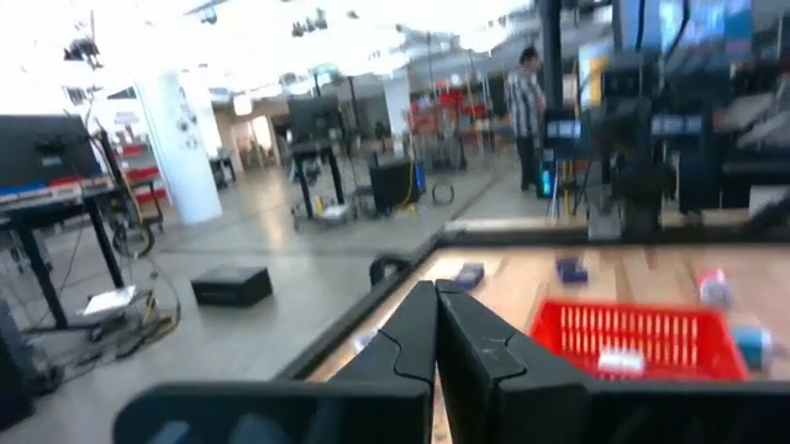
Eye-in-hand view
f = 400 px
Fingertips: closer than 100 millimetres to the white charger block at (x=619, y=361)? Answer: No
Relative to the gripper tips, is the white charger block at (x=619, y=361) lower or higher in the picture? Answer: Lower
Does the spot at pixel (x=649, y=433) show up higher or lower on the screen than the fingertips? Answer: Lower
